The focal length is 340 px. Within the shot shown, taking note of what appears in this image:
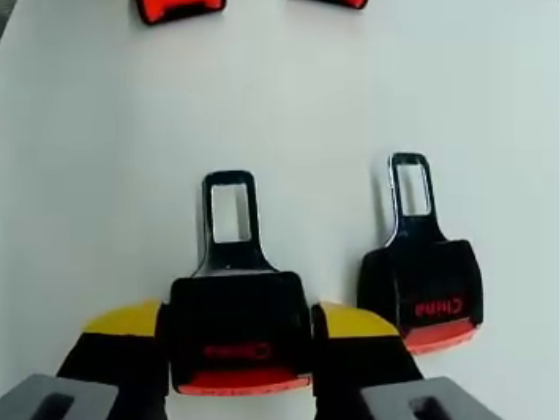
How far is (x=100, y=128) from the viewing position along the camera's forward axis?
0.15 metres

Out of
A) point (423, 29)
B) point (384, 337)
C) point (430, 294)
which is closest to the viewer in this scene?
point (384, 337)

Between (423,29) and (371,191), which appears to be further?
(423,29)

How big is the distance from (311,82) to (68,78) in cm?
13.9

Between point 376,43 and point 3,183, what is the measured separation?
0.768ft

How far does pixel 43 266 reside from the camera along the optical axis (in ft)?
0.41

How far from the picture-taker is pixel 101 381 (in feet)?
0.21

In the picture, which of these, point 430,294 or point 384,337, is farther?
point 430,294

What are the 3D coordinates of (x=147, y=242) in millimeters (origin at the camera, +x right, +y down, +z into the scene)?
(-57, 15, 137)

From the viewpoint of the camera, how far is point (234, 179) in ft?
0.49

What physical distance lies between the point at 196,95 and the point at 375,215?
10.7cm

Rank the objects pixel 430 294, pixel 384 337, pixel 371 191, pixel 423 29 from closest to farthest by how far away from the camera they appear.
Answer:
pixel 384 337, pixel 430 294, pixel 371 191, pixel 423 29

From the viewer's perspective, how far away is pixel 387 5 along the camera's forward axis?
0.20 metres

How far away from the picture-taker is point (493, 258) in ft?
0.53

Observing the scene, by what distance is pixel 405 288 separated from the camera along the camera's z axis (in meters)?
0.13

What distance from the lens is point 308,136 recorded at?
16.2 cm

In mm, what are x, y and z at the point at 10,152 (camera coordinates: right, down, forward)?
(-144, -27, 135)

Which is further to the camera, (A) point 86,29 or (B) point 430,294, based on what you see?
(A) point 86,29

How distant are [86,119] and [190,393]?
13.9 centimetres

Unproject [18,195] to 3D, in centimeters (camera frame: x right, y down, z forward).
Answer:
(-13.0, -0.4, 13.1)

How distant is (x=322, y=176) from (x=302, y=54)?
0.244 ft

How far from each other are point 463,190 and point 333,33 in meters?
0.12

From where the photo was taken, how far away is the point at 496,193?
17.2 centimetres
